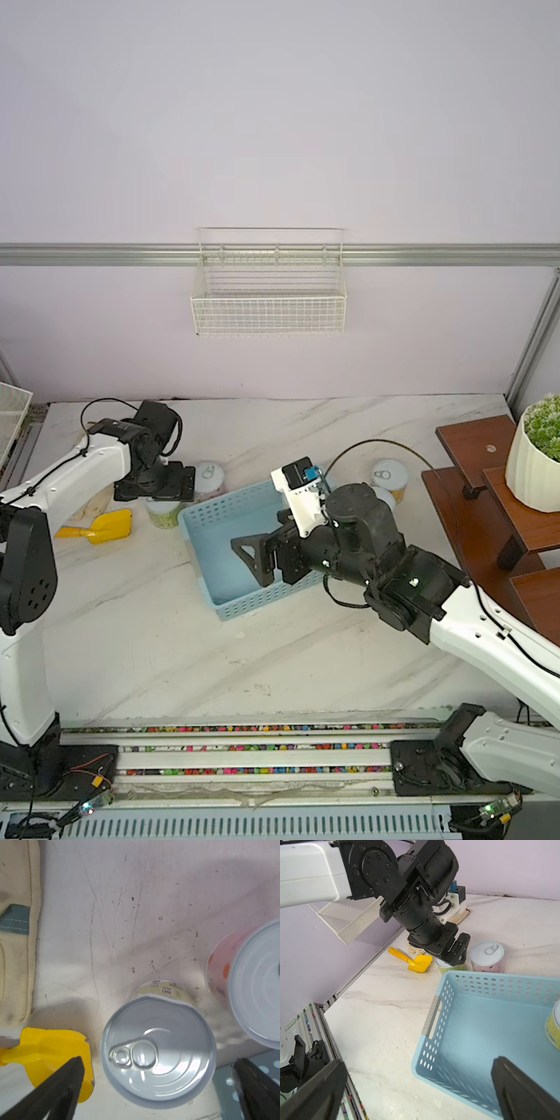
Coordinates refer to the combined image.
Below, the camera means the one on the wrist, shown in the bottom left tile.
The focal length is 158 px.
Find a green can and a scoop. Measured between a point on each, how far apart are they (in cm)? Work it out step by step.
Green can: pixel (159, 1050), depth ~ 10.2 cm
Scoop: pixel (49, 1053), depth ~ 16.6 cm
Gap in the image plane ~ 12.0 cm
Depth gap = 16.6 - 10.2 = 6.4 cm
Straight-line distance = sqrt(gap in the image plane**2 + depth gap**2) = sqrt(12.0**2 + 6.4**2) = 13.6 cm
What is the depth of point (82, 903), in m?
0.149
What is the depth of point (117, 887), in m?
0.145
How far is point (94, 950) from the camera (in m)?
0.155
